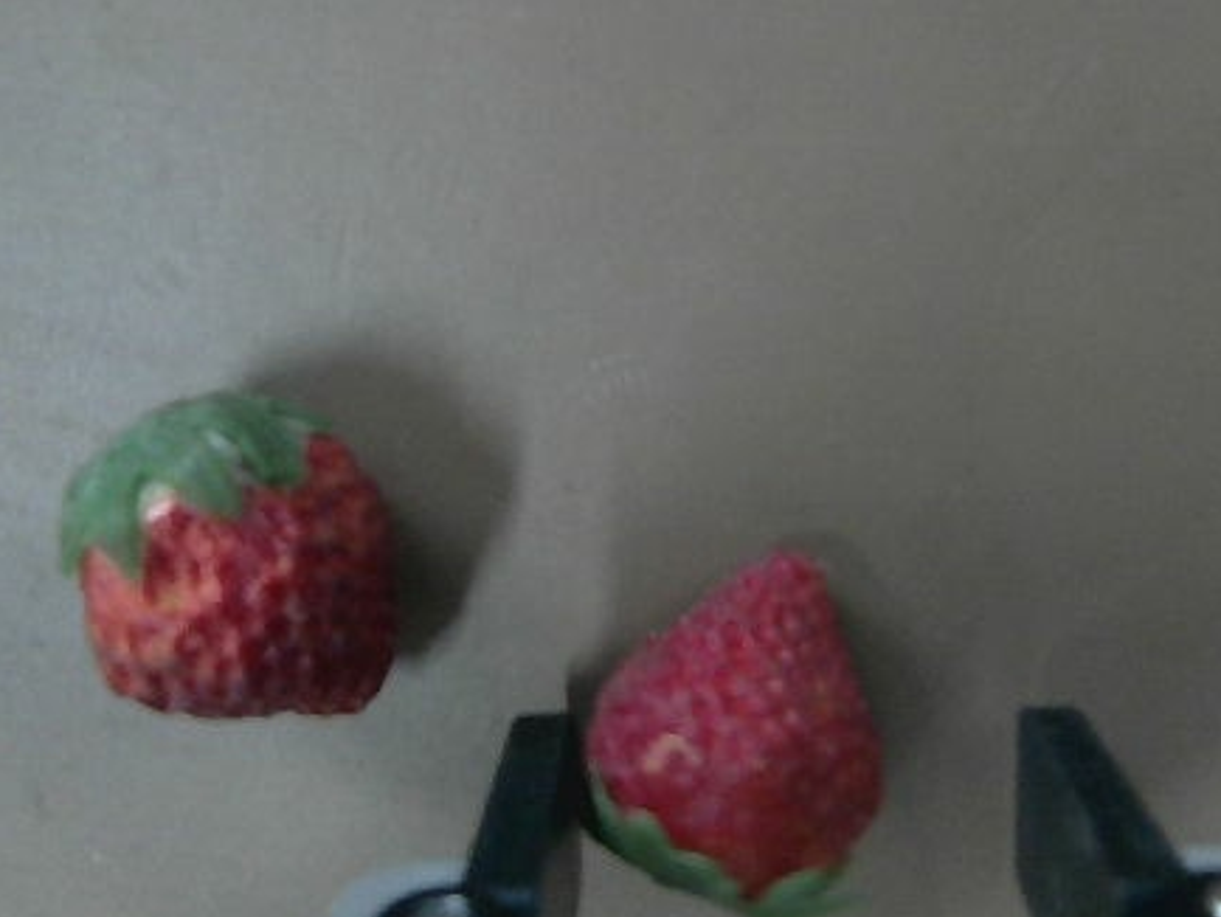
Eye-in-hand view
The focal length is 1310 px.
width across the red strawberry at (226, 535) = 31 millimetres
